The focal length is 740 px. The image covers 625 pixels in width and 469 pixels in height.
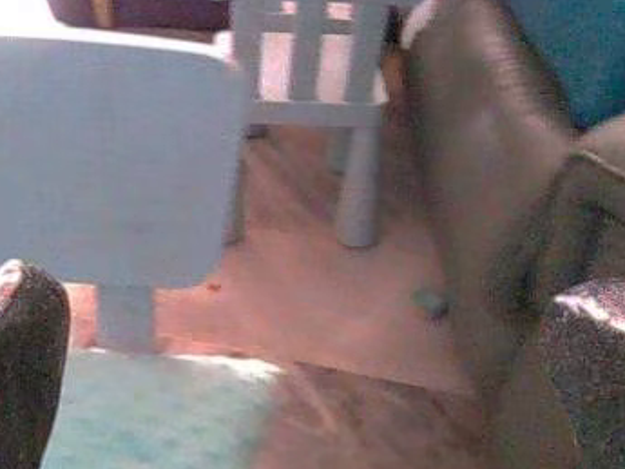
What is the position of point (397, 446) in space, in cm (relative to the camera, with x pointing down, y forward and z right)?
(30.5, 105.5, 12.1)

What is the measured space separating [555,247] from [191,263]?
0.40 m

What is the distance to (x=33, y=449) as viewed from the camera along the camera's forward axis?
86 millimetres

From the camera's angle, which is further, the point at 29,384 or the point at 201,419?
the point at 201,419

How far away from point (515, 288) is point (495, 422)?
8.17 inches

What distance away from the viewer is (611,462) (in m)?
0.09

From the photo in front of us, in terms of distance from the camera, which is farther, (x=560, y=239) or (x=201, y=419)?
(x=560, y=239)

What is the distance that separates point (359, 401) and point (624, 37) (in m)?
0.62

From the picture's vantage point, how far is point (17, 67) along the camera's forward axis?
51.0 cm

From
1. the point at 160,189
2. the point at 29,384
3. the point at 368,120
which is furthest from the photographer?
the point at 368,120

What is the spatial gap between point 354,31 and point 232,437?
81.3cm

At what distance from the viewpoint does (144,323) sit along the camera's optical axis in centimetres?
60.7

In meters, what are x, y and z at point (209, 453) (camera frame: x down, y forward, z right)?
(0.146, 0.479, -0.069)

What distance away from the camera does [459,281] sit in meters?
1.03

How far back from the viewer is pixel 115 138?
1.752 ft

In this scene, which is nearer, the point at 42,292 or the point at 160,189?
the point at 42,292

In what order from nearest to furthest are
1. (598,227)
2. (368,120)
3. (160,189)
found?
(160,189), (598,227), (368,120)

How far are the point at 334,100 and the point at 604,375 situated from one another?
1.19 meters

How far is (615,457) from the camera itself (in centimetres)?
8.8

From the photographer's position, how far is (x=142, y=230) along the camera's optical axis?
1.866 feet

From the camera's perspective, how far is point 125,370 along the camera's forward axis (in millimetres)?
521

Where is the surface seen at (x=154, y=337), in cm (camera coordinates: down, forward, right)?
(8.8, 61.5, -13.5)

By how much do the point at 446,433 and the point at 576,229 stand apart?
0.45 m
